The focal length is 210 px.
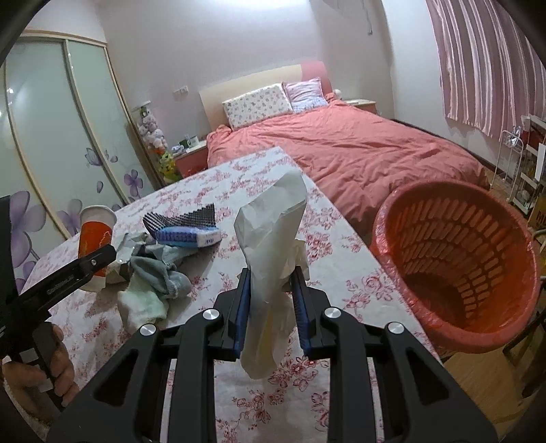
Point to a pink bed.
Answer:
(358, 147)

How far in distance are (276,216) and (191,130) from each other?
7.915ft

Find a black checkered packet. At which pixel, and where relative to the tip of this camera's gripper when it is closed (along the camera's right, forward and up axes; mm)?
(181, 218), offset (-161, 208, 42)

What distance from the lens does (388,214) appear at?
0.799 ft

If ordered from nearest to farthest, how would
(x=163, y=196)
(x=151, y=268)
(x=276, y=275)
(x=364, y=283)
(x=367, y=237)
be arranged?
(x=276, y=275) → (x=364, y=283) → (x=151, y=268) → (x=163, y=196) → (x=367, y=237)

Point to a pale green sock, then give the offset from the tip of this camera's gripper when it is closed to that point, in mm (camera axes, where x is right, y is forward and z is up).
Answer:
[150, 290], offset (-137, 64, -39)

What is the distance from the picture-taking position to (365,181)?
0.722 metres

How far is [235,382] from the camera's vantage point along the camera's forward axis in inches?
4.98

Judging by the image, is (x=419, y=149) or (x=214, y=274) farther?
(x=419, y=149)

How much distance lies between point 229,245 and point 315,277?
11.7 centimetres

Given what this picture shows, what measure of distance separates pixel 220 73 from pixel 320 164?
1791 millimetres

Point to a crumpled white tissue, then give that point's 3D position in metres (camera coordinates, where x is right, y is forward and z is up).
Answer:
[273, 239], at (0.000, 0.099, -0.008)

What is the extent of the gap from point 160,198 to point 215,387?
0.438 metres

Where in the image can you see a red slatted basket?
(457, 266)

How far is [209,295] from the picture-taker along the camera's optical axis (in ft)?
0.662

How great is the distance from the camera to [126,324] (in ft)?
0.543

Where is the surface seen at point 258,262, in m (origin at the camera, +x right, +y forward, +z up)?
(-0.008, 0.102, -0.020)

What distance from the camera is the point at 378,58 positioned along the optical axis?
76.61 inches

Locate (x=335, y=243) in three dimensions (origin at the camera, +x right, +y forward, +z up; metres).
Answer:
(0.066, 0.217, -0.023)

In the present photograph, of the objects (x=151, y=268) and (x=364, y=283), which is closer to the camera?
(x=364, y=283)

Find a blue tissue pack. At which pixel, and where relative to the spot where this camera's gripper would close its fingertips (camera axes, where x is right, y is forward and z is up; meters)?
(191, 237), offset (-0.095, 0.096, 0.019)

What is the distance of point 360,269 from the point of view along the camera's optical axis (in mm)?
183

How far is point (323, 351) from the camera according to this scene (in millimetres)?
62
